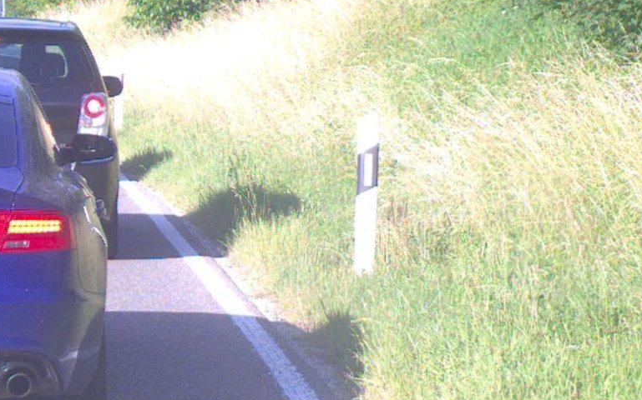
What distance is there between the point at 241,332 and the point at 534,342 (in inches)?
145

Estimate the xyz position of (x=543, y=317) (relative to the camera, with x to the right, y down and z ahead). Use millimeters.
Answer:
(1012, 530, 13127)

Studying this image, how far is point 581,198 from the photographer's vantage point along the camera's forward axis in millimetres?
17267

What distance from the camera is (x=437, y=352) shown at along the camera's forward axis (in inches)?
477

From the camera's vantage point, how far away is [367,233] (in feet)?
60.8

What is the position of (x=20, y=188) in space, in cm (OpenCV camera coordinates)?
(-102, -4, 970)

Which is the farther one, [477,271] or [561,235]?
[561,235]

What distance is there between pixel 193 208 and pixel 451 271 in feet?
32.3

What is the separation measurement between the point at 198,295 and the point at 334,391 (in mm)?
4463

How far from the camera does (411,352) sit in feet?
40.1

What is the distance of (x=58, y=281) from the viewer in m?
9.68

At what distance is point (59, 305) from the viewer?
31.6 ft

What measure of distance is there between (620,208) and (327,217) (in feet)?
11.5

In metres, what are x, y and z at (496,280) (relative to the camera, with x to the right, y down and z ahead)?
(0.92, 0.42, 15.16)

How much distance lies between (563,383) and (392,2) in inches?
1589

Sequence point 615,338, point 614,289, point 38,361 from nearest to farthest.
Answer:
point 38,361 → point 615,338 → point 614,289

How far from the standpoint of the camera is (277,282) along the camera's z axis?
56.9ft

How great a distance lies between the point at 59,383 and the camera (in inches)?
382

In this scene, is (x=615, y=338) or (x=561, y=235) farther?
(x=561, y=235)

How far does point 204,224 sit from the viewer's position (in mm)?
23019

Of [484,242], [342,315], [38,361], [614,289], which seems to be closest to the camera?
[38,361]

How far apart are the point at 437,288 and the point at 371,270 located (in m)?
2.62

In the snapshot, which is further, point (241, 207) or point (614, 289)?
point (241, 207)
